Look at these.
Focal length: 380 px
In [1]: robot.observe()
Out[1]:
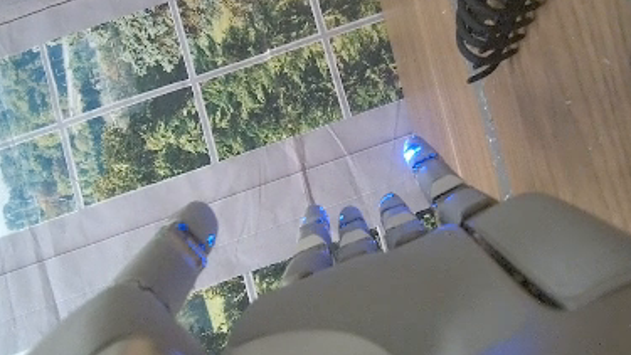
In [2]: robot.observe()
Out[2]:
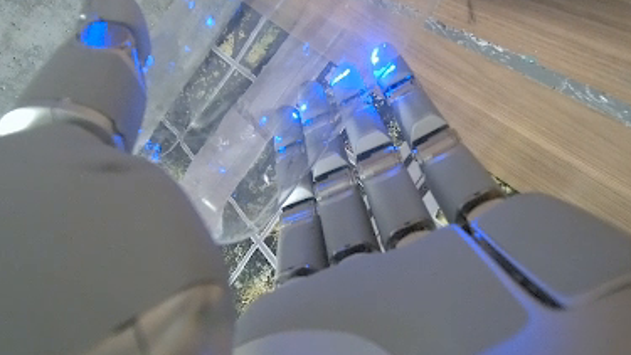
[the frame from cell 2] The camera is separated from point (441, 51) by 297 mm.
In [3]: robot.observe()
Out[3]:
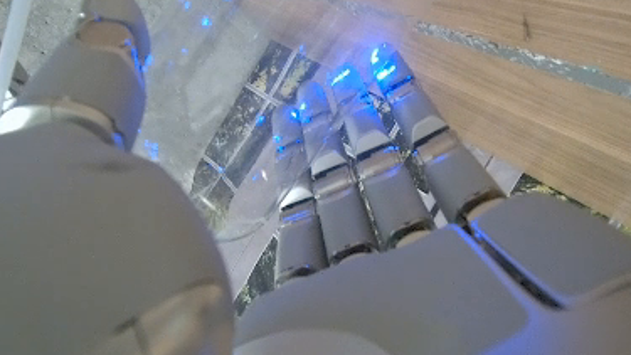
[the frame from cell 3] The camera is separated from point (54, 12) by 716 mm.
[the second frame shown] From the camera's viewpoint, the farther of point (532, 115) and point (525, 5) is point (532, 115).
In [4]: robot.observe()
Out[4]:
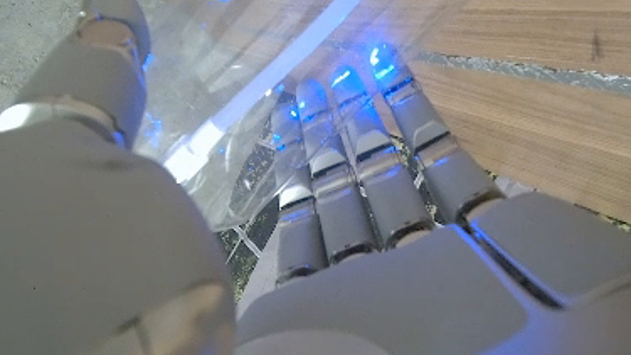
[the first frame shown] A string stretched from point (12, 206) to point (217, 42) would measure 353 mm.
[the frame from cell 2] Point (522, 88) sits 248 mm from the camera.
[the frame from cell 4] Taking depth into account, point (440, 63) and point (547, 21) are 122 mm apart.
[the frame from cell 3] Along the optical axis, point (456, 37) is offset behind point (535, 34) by 73 mm.
